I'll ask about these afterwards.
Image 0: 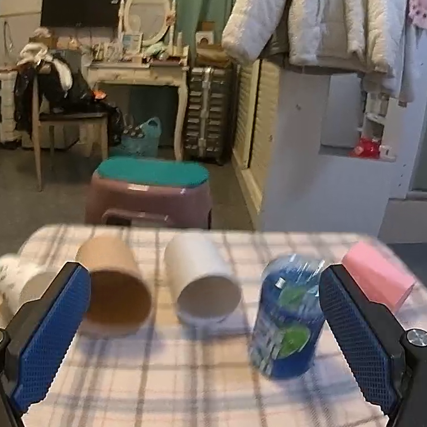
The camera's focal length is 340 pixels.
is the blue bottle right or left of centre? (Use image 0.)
Right.

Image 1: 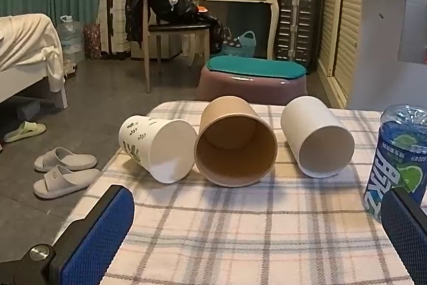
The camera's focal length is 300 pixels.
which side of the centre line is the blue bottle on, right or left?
Right.

